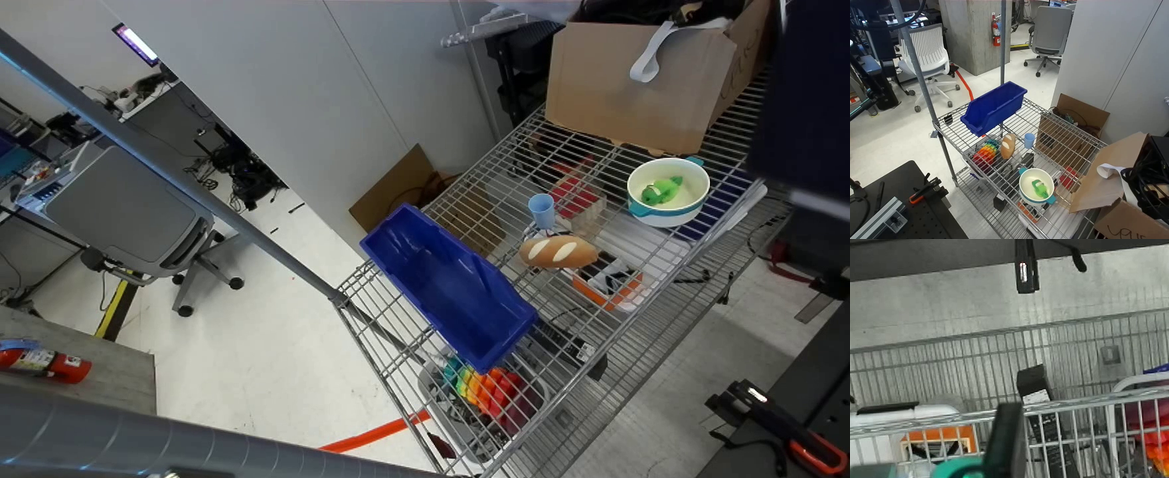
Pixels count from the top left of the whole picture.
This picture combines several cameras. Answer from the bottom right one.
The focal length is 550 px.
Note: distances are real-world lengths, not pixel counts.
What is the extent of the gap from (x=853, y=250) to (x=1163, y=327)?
2.718 ft

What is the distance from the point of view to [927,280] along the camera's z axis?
1.328 metres

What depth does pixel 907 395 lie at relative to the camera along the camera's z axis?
133.7 centimetres

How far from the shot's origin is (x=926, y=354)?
1.315 m

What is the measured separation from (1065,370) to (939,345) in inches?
11.73

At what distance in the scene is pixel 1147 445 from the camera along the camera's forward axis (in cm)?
104.0

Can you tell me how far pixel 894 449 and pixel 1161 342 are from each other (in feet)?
2.060

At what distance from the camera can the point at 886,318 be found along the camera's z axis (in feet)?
4.453

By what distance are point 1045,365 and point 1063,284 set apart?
200 mm

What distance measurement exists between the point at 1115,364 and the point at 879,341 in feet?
1.865

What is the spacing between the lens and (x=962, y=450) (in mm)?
1052

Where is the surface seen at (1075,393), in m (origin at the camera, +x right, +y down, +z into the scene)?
(0.156, 0.081, 1.278)

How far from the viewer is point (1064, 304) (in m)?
1.318

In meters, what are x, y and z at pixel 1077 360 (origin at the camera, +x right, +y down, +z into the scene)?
(0.158, 0.005, 1.266)

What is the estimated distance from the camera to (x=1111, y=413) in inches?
41.83

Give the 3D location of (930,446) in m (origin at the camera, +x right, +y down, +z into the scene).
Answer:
(-0.147, 0.166, 1.066)

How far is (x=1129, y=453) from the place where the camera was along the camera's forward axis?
1108 millimetres

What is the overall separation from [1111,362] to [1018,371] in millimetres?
214
